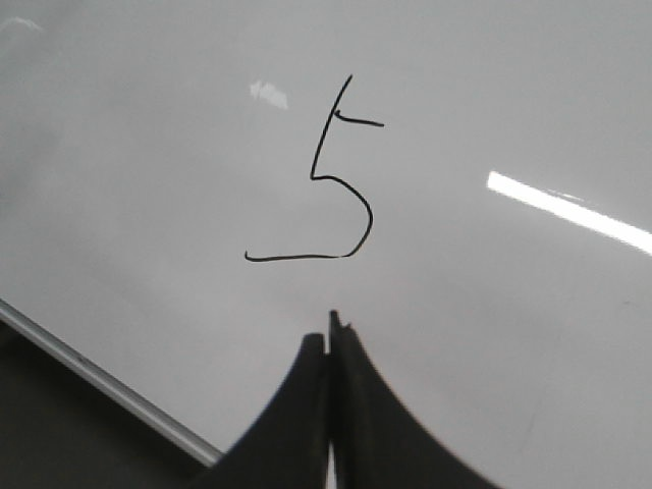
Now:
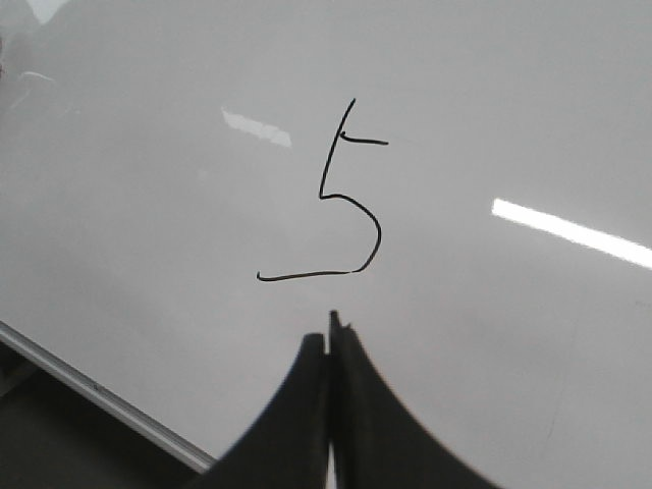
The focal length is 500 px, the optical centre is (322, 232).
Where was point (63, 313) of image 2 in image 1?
[47, 283]
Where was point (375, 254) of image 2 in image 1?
[365, 239]
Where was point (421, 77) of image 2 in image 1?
[421, 56]
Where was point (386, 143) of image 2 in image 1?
[381, 124]
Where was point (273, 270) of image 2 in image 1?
[261, 250]
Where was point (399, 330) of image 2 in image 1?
[387, 317]
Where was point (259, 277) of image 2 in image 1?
[247, 257]
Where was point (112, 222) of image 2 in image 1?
[97, 193]
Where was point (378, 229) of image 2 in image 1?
[369, 214]
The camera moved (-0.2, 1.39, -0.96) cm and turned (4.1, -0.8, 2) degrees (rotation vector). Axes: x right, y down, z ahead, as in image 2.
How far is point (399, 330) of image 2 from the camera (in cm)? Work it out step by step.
Match in image 1: (387, 317)
Lens distortion: small
Without the rotation = (387, 317) rotated by (-4.1, 0.8, -2) degrees = (399, 352)
Shift in y = 352 - 330 = 22 px
Pixels from centre = 352 - 232 = 120 px
Depth = (focal length * move down - pixels from centre * move ahead) / shift = (500 * 1.39 - 120 * (-0.96)) / 22 = (695 - (-115.2)) / 22 = 810.2 / 22 = 36.8 cm
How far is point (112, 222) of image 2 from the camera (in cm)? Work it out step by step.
Match in image 1: (97, 193)
Lens distortion: small
Without the rotation = (97, 193) rotated by (-4.1, 0.8, -2) degrees = (105, 237)
Shift in y = 237 - 222 = 15 px
Pixels from centre = 237 - 232 = 5 px
Depth = (focal length * move down - pixels from centre * move ahead) / shift = (500 * 1.39 - 5 * (-0.96)) / 15 = (695 - (-4.8)) / 15 = 699.8 / 15 = 46.7 cm
